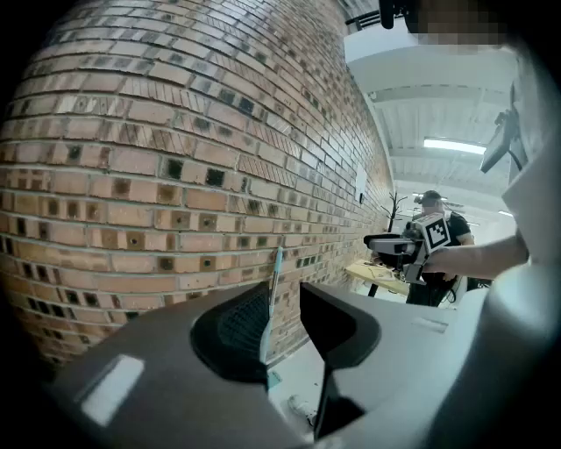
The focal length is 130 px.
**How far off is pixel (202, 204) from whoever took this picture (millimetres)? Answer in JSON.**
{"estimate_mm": 314}

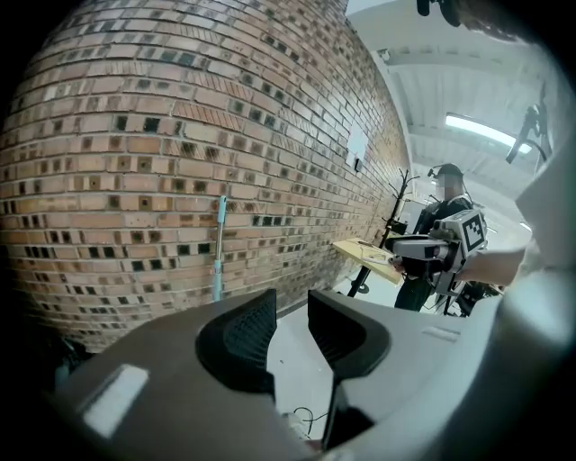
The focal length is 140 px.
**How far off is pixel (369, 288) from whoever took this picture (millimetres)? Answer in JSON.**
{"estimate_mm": 1902}

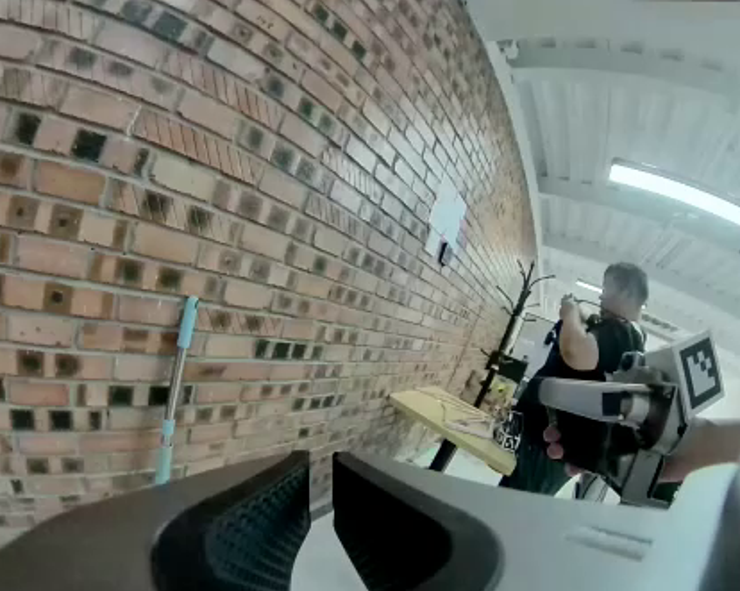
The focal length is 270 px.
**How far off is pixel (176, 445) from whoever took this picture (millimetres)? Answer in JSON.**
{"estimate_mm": 460}

